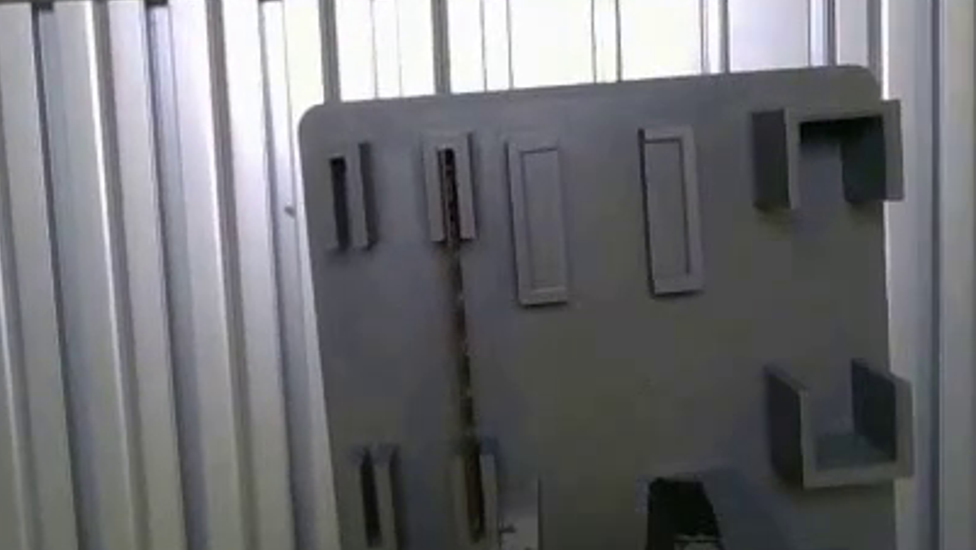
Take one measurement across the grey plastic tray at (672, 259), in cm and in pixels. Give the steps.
Physical size ≈ 20.3 cm
Opposite edges: (327, 395), (885, 353)
Size in pixels = √((885 - 327)² + (395 - 353)²) = 560 px
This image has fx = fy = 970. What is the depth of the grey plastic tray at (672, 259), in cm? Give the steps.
Distance = focal length × physical size / size in pixels = 970 × 20.3 / 560 = 35.2 cm
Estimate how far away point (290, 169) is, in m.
0.344
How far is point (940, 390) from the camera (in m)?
0.361
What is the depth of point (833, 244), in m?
0.348
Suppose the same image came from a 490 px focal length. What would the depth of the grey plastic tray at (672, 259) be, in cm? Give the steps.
Distance = focal length × physical size / size in pixels = 490 × 20.3 / 560 = 17.8 cm
